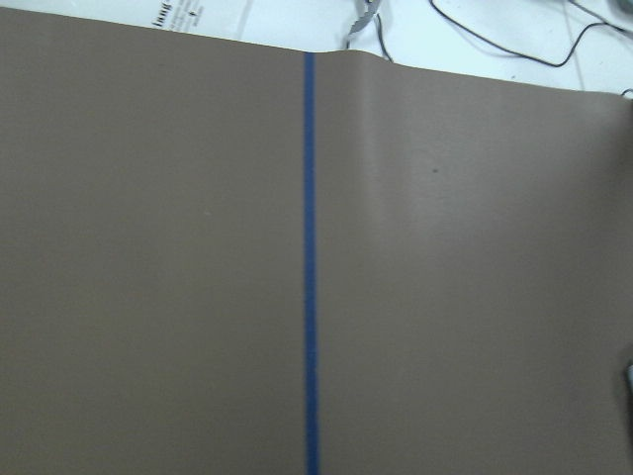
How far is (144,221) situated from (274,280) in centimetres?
11.3

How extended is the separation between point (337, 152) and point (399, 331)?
16.7cm

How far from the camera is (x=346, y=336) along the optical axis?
36.6 cm

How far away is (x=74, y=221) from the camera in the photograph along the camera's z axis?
14.03 inches

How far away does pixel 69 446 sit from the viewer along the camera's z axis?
308mm

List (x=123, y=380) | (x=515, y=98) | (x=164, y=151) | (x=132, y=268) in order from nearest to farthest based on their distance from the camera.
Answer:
(x=123, y=380) → (x=132, y=268) → (x=164, y=151) → (x=515, y=98)

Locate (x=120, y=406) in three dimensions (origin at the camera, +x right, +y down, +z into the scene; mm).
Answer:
(-137, 116, 321)

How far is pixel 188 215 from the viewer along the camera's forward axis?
37.4 centimetres

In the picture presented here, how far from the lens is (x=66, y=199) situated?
0.361 m

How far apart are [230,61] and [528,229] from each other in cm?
31.9

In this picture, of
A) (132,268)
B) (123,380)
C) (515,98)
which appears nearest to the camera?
(123,380)

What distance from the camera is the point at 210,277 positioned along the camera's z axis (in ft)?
1.185

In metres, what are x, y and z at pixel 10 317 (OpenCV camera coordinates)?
(-0.218, 0.055, 0.327)

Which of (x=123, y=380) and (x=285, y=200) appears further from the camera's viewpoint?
(x=285, y=200)

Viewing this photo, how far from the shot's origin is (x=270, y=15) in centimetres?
58.6

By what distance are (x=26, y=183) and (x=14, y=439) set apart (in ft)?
0.615

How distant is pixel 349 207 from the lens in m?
0.404

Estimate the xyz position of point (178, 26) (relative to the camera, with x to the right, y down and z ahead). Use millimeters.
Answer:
(-166, -257, 551)

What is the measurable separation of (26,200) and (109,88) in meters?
0.118

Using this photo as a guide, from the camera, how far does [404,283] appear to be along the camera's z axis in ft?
1.278

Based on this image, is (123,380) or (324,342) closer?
(123,380)

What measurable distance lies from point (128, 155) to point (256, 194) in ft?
0.362
